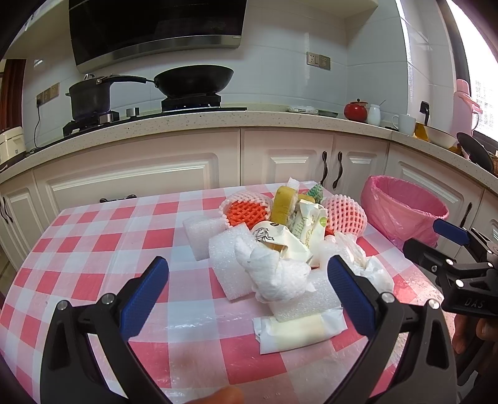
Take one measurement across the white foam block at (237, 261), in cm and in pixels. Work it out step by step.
True size ≈ 7.7 cm
Opposite edges: (223, 231), (251, 292)
Apparent size = √((251 − 223)² + (292 − 231)²) = 67 px
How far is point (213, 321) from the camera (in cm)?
18.4
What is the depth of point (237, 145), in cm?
48.1
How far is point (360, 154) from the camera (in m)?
0.583
